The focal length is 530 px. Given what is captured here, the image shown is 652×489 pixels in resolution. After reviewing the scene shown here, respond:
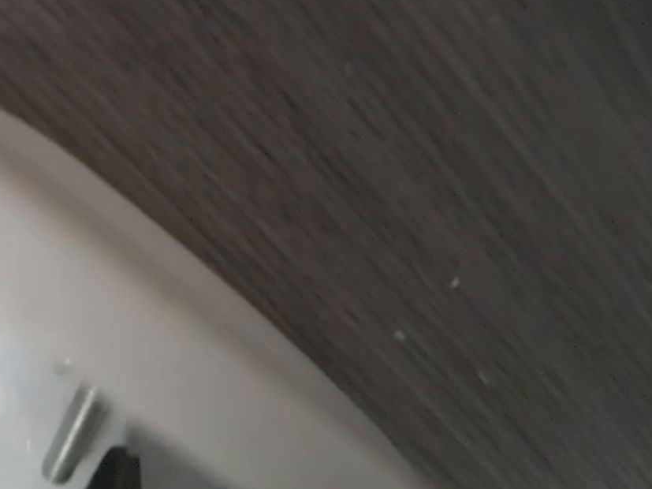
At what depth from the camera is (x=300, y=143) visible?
0.294ft

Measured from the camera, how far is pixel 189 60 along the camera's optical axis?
0.258ft

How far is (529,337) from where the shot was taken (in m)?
0.12

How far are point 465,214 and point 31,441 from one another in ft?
0.28

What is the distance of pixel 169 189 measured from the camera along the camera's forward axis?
0.277 ft

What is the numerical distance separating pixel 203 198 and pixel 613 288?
0.281ft

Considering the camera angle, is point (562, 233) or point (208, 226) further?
point (562, 233)

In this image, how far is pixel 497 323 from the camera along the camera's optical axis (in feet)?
0.38

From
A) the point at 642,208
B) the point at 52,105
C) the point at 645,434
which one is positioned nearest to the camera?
the point at 52,105

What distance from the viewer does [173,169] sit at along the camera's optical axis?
0.08 m

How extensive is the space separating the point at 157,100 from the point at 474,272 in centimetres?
6.7

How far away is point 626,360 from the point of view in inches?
5.12

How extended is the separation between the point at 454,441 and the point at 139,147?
0.280ft

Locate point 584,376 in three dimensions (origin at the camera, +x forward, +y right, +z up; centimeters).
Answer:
(12.8, 5.1, -2.4)

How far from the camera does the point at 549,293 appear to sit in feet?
0.39

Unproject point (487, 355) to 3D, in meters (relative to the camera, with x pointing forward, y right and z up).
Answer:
(0.118, 0.030, -0.019)
